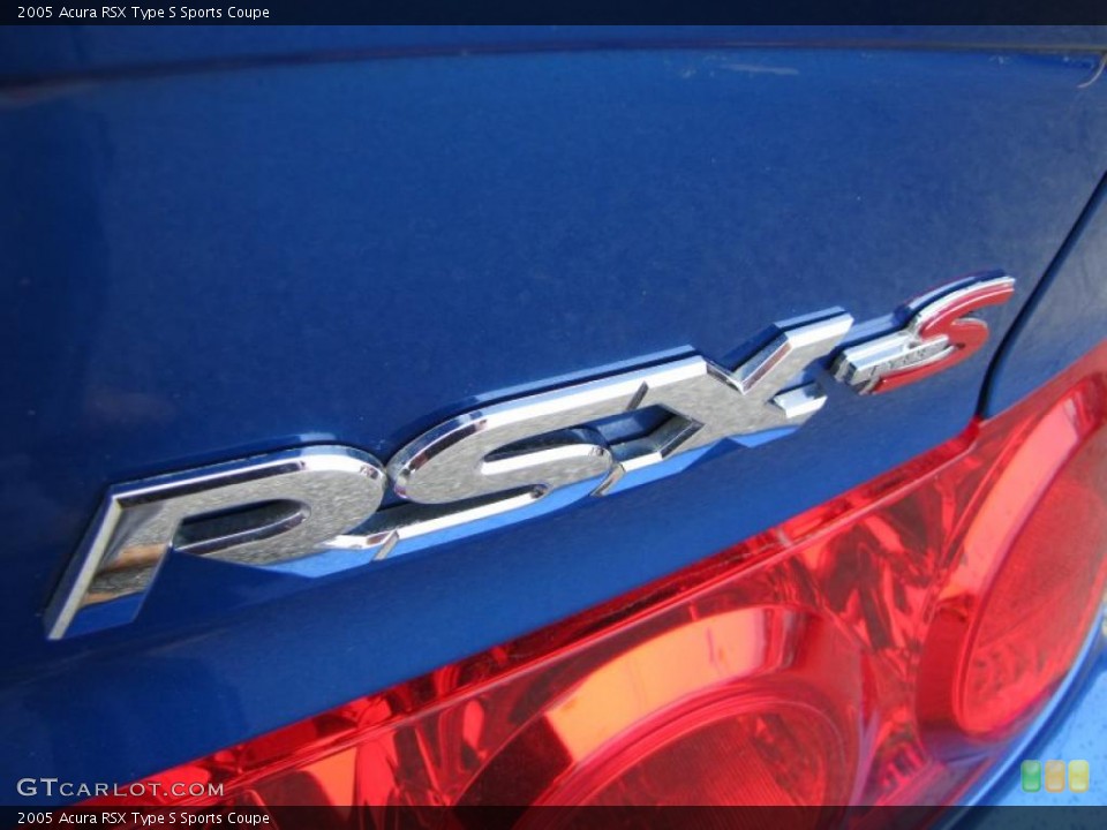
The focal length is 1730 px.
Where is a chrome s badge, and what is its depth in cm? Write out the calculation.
Location: (495, 459)
Endpoints: (52, 597), (1007, 293)
Size in pixels = √((1007 − 52)² + (597 − 293)²) = 1002 px
True size ≈ 17.5 cm
Depth = focal length × true size ÷ size in pixels = 1730 × 17.5 ÷ 1002 = 30.2 cm
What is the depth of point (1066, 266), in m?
0.379
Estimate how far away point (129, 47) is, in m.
0.239
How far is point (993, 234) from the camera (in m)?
0.348
